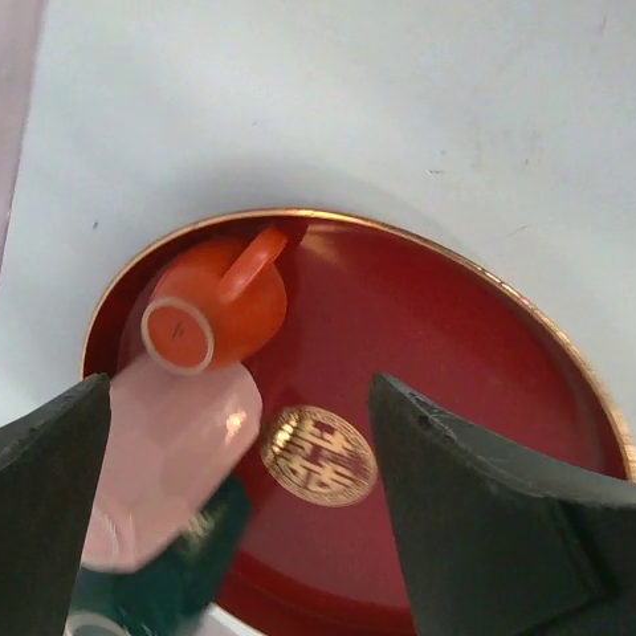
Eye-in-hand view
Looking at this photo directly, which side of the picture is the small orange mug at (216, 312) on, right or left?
left
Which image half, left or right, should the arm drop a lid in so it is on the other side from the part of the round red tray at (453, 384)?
left
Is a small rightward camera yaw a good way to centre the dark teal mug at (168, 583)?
no
